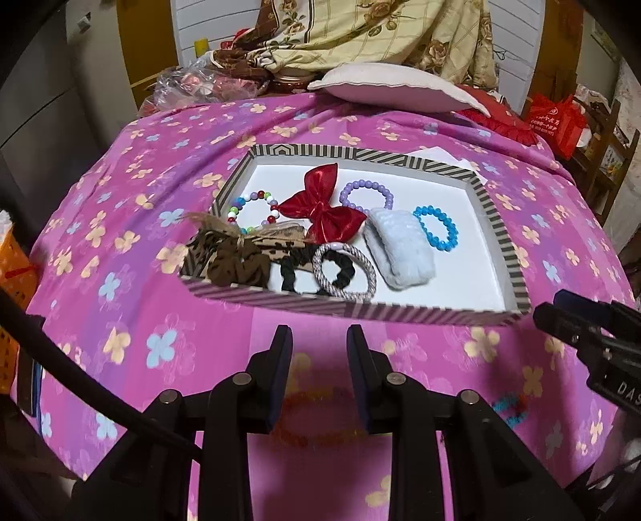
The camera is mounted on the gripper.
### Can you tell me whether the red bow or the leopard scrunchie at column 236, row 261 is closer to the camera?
the leopard scrunchie

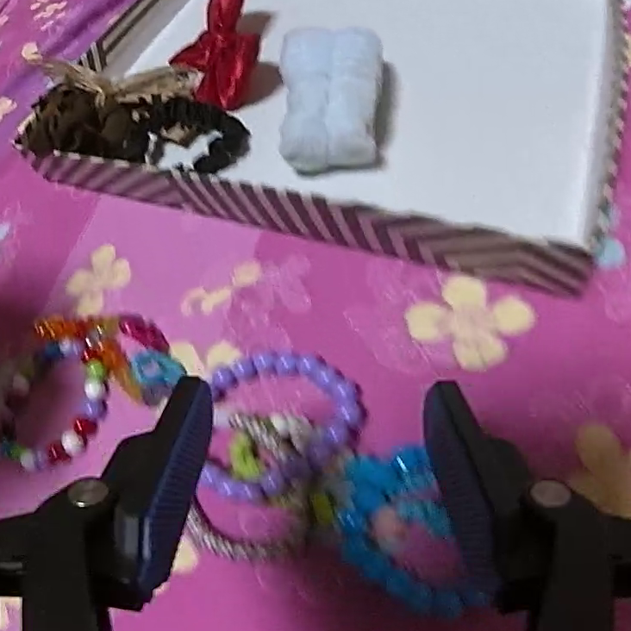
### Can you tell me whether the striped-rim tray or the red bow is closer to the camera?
the striped-rim tray

